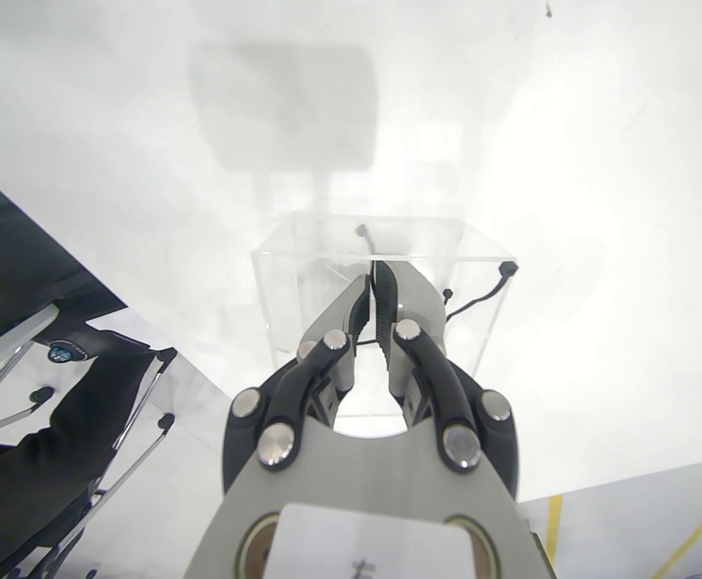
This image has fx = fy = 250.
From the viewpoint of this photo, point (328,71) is 9.0 centimetres away.
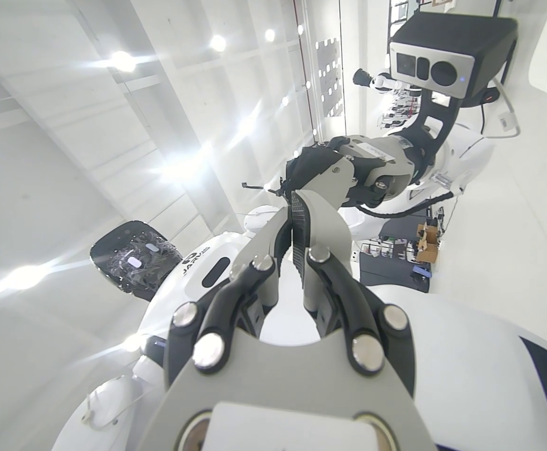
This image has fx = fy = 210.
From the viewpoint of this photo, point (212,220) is 578.9 centimetres away.
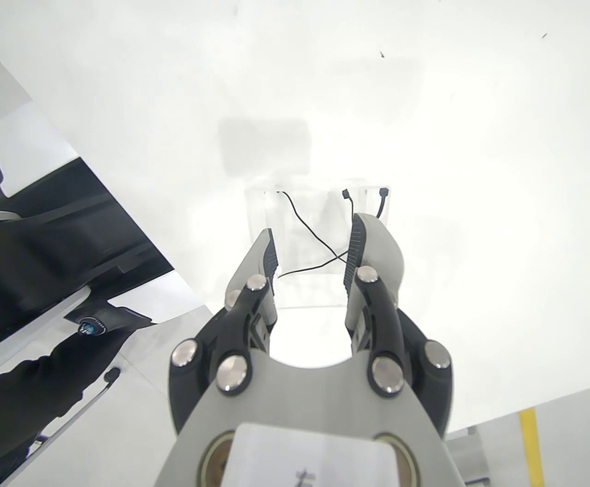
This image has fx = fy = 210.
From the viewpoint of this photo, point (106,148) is 16.0 centimetres away.
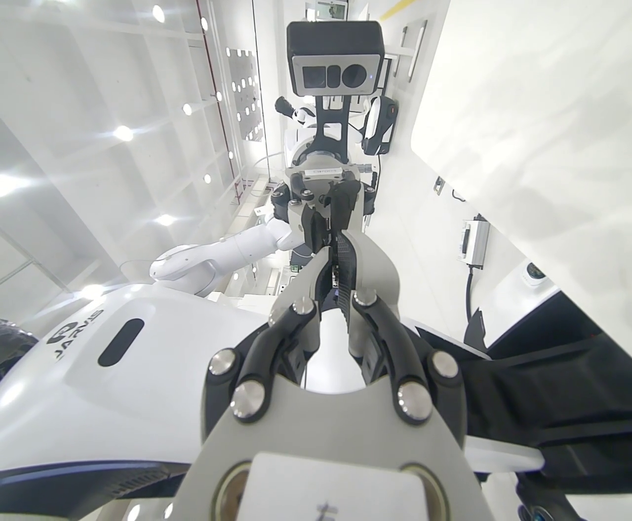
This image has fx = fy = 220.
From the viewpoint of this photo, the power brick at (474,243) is 118.3 centimetres away.
